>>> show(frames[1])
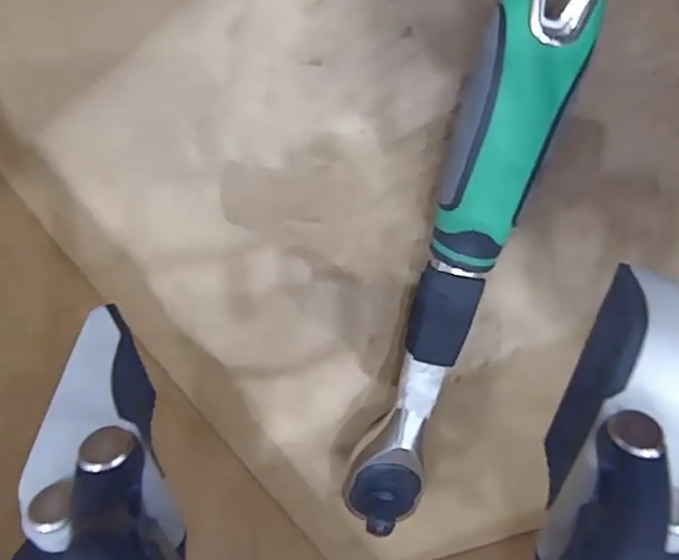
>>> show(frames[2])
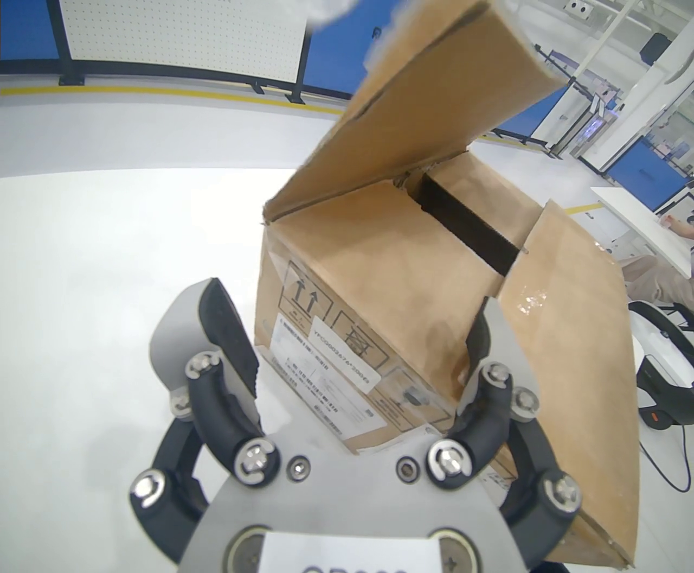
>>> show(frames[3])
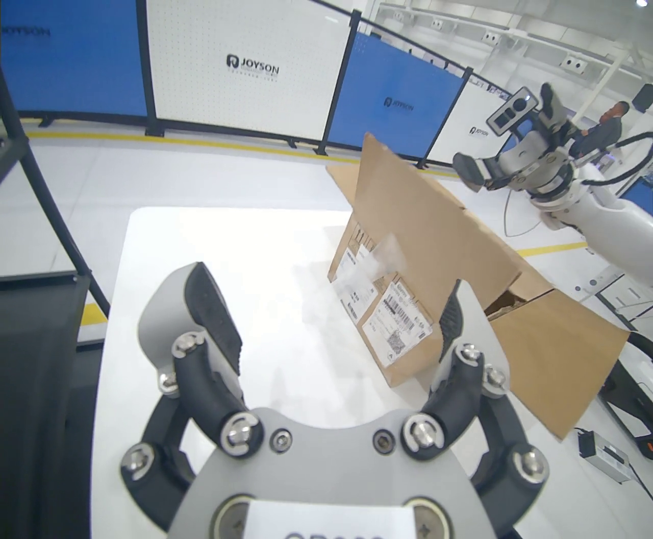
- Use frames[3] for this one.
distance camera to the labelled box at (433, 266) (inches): 10
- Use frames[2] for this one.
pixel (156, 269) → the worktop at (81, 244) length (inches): 3
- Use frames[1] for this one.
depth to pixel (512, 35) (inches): 5
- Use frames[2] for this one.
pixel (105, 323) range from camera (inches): 9
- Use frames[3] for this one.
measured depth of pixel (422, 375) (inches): 16
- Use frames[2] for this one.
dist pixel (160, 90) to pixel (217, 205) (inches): 81
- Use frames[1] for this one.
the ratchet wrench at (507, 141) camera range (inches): 6
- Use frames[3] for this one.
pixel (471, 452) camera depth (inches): 13
